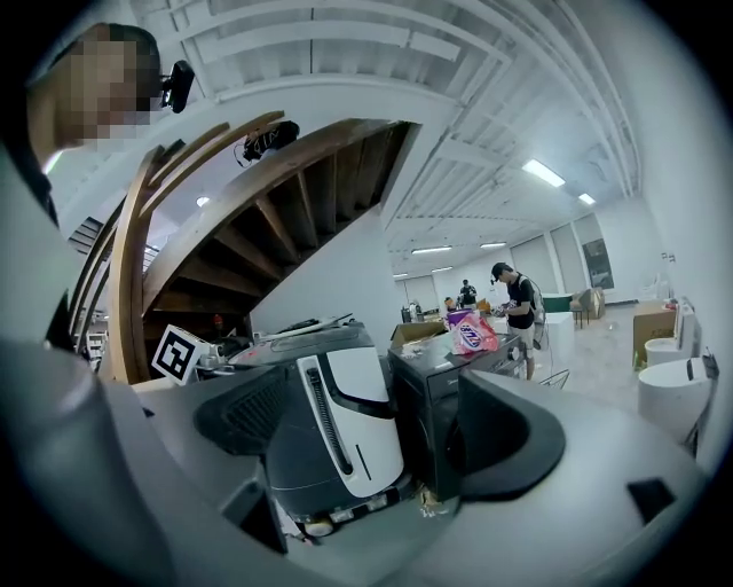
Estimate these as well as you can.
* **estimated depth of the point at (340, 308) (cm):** 193.0
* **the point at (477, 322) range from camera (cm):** 70.3
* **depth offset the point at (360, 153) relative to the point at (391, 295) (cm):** -110.5
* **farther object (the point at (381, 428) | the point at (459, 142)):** point at (459, 142)
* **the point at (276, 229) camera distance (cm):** 107.8
